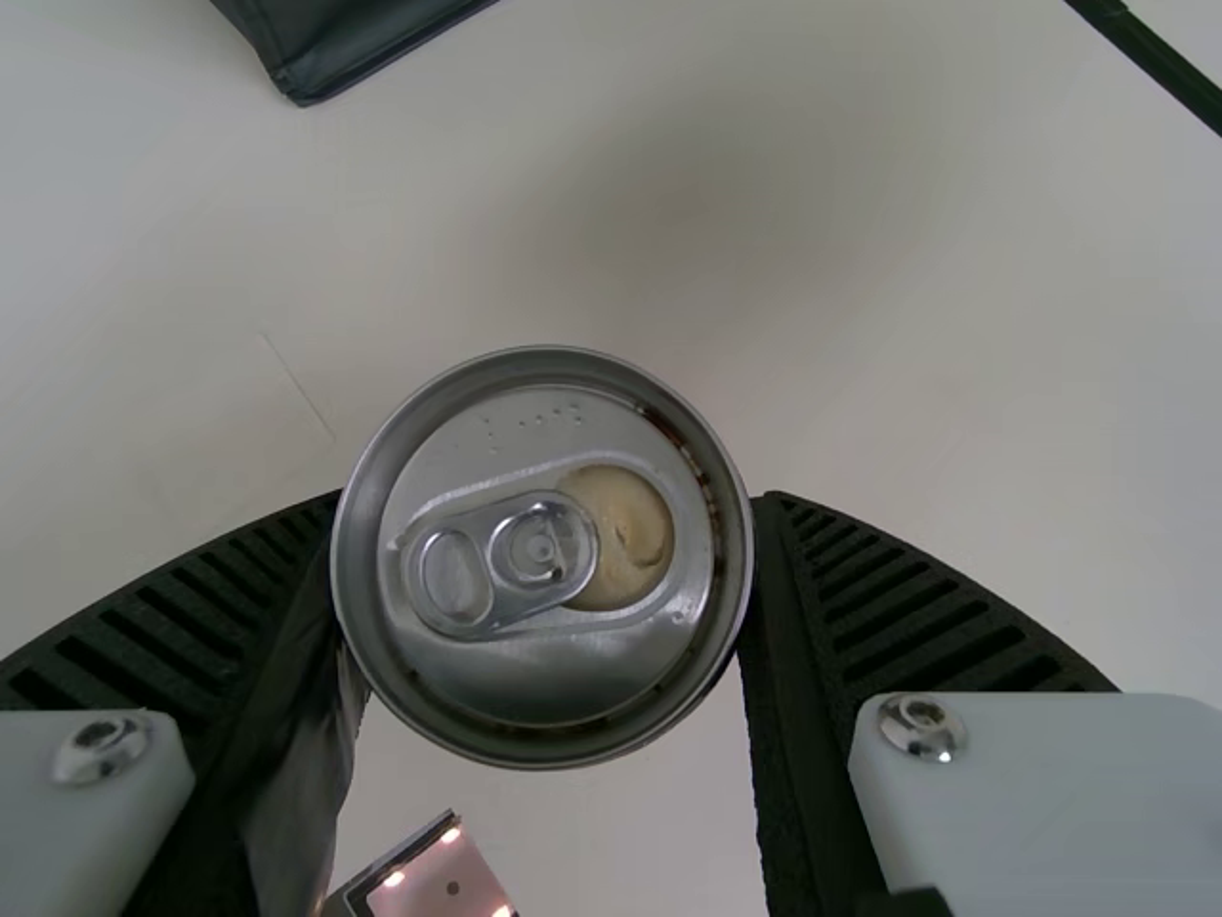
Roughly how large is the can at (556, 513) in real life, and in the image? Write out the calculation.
Physical size ≈ 5.9 cm
Edge pixels: (475, 759), (609, 357)
Size in the image = √((609 - 475)² + (759 - 357)²) = 424 px
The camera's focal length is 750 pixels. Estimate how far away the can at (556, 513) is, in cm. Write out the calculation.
Distance from the camera = focal length × physical size / size in the image = 750 × 5.9 / 424 = 10.4 cm
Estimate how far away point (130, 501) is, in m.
0.257
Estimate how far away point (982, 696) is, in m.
0.070
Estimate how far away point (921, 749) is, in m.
0.066
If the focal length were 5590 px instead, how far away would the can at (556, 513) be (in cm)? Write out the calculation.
Distance from the camera = focal length × physical size / size in the image = 5590 × 5.9 / 424 = 77.8 cm
